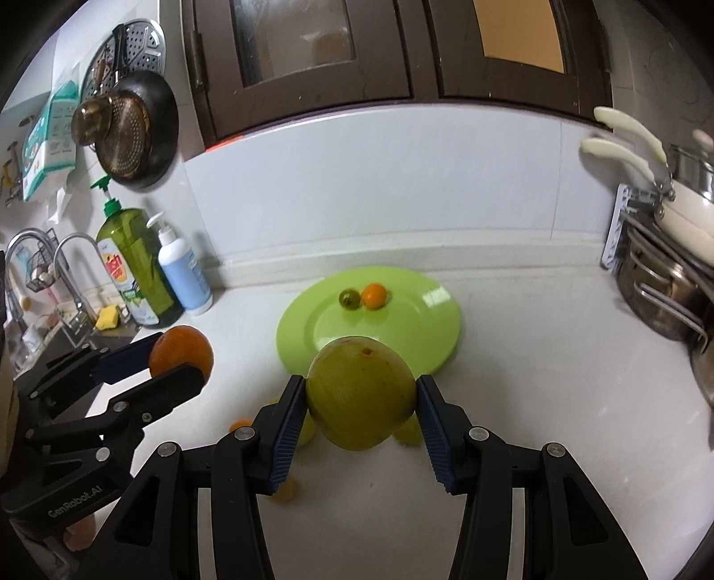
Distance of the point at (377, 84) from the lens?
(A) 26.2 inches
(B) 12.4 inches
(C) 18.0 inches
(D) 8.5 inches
(B)
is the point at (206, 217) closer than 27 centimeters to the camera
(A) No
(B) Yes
(A)
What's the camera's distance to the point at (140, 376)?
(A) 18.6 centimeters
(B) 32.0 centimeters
(B)
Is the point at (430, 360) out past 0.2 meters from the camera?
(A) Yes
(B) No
(A)
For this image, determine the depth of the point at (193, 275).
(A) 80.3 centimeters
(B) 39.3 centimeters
(B)
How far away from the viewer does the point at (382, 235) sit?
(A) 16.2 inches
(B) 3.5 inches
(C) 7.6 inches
(A)
